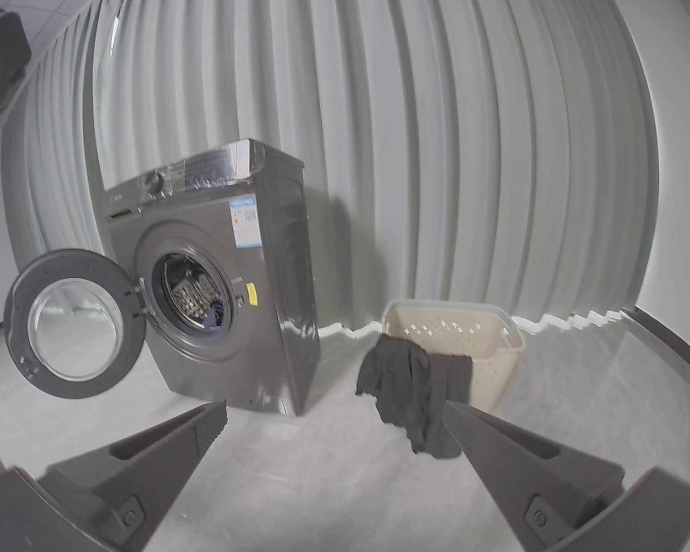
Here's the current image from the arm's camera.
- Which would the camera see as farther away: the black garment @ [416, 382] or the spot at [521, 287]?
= spot at [521, 287]
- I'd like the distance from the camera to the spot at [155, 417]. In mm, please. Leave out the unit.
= 653
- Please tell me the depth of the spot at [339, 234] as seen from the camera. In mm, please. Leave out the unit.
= 1084
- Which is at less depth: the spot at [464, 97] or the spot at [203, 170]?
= spot at [203, 170]
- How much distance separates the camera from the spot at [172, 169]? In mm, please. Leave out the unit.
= 470
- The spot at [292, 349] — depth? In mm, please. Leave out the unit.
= 669
